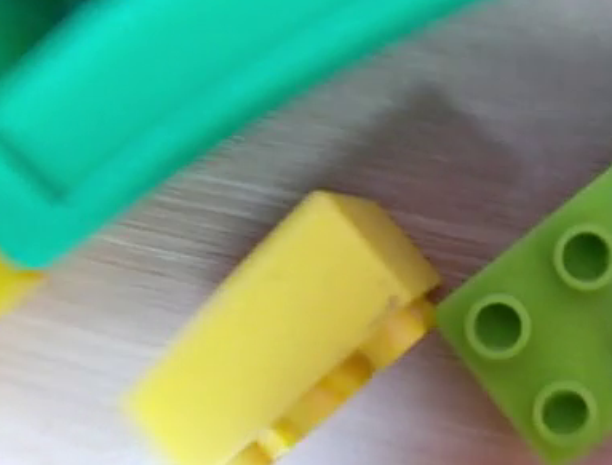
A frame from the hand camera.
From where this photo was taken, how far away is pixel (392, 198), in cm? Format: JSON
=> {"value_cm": 11.9}
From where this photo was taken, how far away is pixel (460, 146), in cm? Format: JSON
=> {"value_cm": 11.5}
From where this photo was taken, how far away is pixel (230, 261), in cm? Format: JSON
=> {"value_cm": 13.0}
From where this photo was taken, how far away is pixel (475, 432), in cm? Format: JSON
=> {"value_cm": 11.4}
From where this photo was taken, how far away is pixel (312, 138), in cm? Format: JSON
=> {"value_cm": 12.5}
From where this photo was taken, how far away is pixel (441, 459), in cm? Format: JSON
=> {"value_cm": 11.6}
